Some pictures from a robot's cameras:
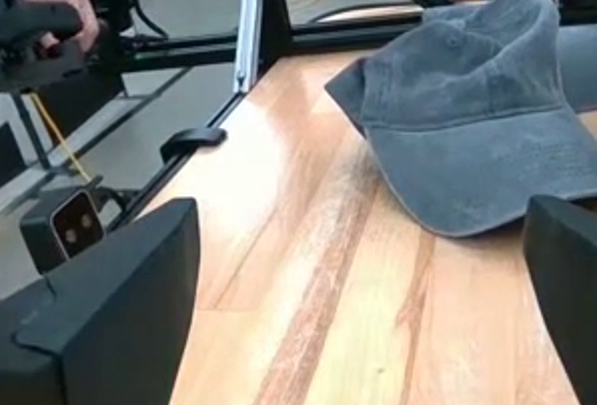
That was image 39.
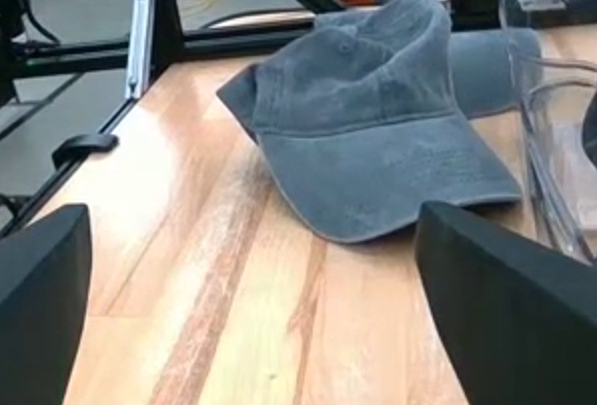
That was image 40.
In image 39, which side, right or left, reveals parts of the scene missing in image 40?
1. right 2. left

2

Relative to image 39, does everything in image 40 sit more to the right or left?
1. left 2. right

1

